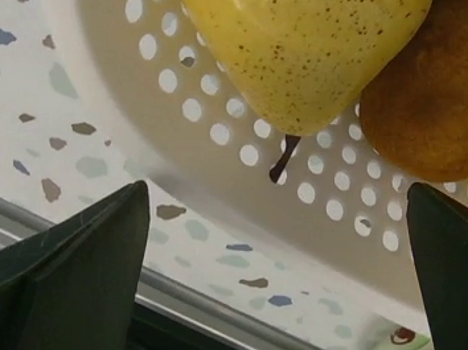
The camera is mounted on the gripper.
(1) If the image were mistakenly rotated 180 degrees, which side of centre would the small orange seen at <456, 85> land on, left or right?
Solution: left
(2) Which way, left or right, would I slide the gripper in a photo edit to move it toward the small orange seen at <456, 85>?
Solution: right
